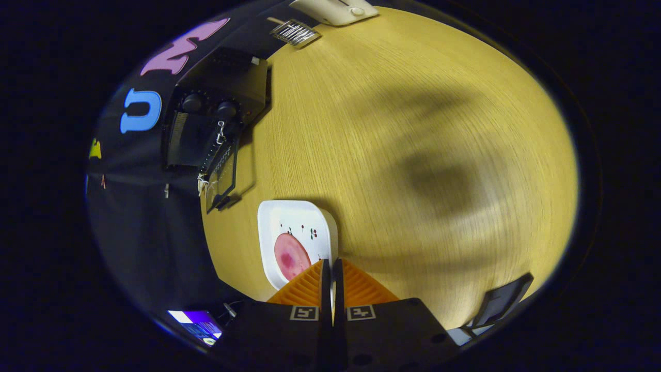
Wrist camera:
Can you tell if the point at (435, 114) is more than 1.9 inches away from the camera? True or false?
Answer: True
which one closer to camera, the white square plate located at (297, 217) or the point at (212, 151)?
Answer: The white square plate located at (297, 217)
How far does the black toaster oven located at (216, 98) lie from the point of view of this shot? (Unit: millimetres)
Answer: 171 millimetres
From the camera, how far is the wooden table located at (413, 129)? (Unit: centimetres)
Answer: 13.1 centimetres
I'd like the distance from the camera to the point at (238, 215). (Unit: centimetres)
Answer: 31.4 centimetres
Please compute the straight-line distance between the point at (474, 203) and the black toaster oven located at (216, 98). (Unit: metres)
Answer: 0.353 metres
